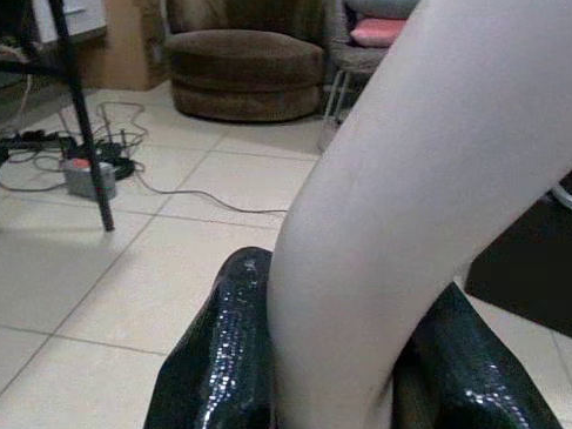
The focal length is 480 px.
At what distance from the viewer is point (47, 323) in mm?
1002

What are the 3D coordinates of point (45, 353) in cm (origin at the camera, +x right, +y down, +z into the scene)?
(-47.6, 27.4, 93.6)

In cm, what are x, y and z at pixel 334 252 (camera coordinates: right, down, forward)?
(0.6, 0.5, 6.2)

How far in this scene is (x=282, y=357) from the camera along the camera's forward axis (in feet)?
0.231

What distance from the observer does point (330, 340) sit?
6.4cm

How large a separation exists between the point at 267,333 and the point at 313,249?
1.3 cm

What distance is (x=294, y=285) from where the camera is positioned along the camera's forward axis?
67mm

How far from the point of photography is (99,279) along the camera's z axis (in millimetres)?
1128

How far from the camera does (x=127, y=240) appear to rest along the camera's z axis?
4.159 feet

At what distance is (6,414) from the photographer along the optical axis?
828mm

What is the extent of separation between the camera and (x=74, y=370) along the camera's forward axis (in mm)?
902

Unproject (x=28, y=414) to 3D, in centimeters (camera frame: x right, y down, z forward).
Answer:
(-45.1, 35.0, 82.8)

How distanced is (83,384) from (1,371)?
167mm

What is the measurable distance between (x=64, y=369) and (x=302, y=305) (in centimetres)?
98.3

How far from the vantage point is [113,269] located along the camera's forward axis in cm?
115.9
